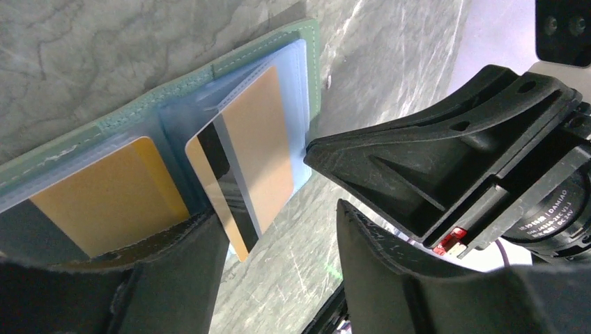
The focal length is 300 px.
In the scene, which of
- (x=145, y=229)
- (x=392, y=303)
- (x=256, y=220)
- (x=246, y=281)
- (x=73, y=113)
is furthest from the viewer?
(x=246, y=281)

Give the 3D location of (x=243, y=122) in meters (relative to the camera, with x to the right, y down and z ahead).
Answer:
(-0.020, -0.018, 0.120)

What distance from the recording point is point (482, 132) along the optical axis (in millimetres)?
146

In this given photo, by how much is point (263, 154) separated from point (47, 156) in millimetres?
80

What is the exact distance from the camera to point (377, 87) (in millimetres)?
234

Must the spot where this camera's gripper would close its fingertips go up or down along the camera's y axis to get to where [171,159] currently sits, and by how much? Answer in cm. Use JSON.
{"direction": "up", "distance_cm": 2.1}

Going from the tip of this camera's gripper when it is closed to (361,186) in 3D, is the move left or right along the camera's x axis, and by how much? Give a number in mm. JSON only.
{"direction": "right", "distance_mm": 44}

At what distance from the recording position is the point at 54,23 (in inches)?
3.04

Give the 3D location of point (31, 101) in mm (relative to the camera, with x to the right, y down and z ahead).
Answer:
(-71, -18, 80)

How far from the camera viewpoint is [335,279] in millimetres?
357

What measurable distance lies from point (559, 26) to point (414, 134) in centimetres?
10.0

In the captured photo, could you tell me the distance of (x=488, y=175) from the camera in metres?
0.147

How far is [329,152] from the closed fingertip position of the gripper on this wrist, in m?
0.040

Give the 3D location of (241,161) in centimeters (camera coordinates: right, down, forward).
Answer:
(-2.3, -0.3, 12.8)

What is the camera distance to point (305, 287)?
29.2 centimetres

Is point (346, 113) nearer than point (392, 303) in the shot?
No

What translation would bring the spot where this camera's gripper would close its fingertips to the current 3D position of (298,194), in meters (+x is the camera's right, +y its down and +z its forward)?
(0.009, 0.000, 0.059)

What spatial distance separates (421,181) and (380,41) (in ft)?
0.348

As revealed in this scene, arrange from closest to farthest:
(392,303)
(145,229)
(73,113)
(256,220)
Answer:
(392,303)
(73,113)
(145,229)
(256,220)

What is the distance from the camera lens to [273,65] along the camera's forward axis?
0.124m

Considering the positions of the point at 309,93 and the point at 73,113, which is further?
the point at 309,93

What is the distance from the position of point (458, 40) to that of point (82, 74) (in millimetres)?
384

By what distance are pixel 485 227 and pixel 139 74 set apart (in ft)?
0.557

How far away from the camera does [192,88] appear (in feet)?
0.366

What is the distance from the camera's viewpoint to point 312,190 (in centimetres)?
22.1

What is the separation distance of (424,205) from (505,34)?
0.319 meters

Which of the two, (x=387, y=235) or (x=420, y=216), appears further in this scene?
(x=420, y=216)
